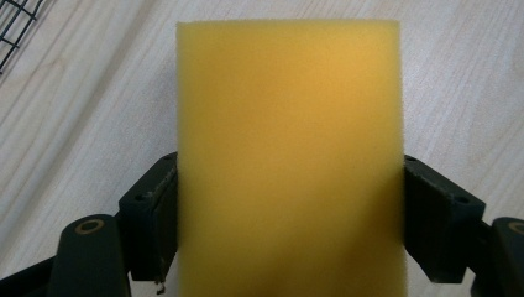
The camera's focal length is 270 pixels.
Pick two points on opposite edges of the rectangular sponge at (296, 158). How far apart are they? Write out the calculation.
Real size ≈ 6.5 cm
Edge pixels: (179, 159), (402, 158)
Size in the image = √((402 - 179)² + (159 - 158)²) = 223 px
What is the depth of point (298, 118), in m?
0.070
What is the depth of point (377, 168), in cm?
7.4
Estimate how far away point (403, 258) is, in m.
0.080
